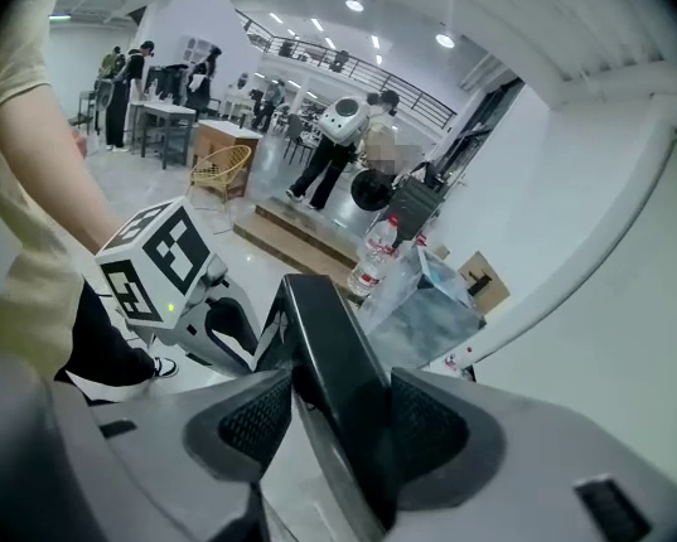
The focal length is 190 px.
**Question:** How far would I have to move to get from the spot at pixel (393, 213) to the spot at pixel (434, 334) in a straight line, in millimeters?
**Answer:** 1532

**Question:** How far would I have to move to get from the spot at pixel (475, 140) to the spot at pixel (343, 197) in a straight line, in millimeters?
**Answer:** 3199

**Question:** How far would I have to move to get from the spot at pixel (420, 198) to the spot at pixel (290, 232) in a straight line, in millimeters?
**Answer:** 1489

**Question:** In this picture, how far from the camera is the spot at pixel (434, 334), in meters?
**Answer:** 1.059

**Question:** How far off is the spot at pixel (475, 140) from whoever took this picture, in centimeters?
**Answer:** 310.4

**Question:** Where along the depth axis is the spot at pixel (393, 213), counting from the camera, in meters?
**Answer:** 2.161

